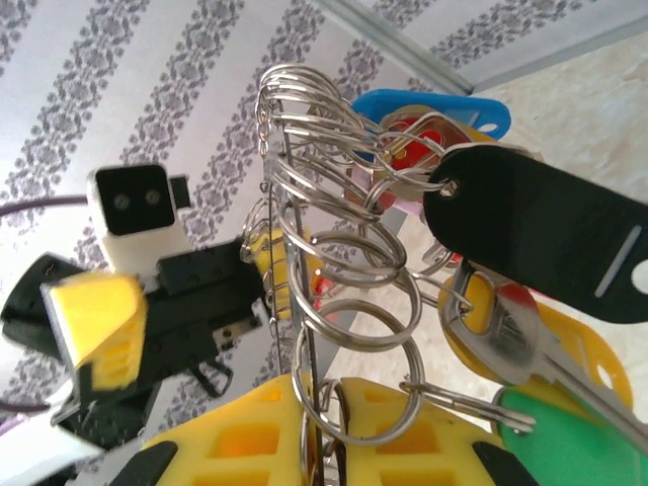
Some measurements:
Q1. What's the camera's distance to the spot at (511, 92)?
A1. approximately 63.1 centimetres

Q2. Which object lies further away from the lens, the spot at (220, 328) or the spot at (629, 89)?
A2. the spot at (629, 89)

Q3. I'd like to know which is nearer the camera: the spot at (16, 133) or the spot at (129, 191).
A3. the spot at (129, 191)

